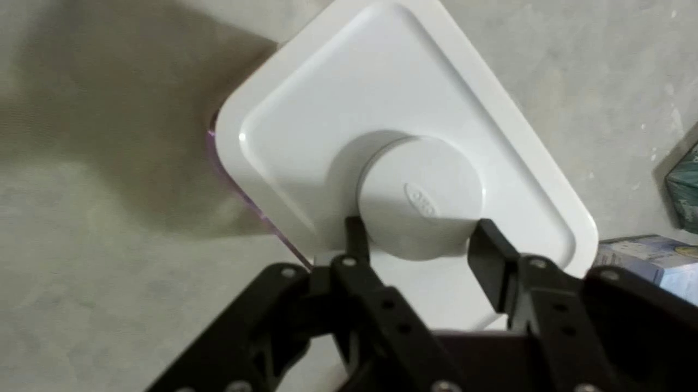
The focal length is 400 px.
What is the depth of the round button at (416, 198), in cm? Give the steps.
Physical span ~ 4.9 cm
Edges: (357, 198), (483, 198)
Span in the image = 483 - 357 = 126 px
Depth = focal length * physical span / span in the image = 400 * 4.9 / 126 = 15.6 cm
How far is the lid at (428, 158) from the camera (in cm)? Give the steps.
Physical span ~ 10.6 cm
Edges: (303, 254), (509, 98)
Span in the image = sqrt((509 - 303)**2 + (254 - 98)**2) = 258 px
Depth = focal length * physical span / span in the image = 400 * 10.6 / 258 = 16.4 cm
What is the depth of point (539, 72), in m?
0.409
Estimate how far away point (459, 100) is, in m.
0.159
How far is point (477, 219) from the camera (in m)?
0.159
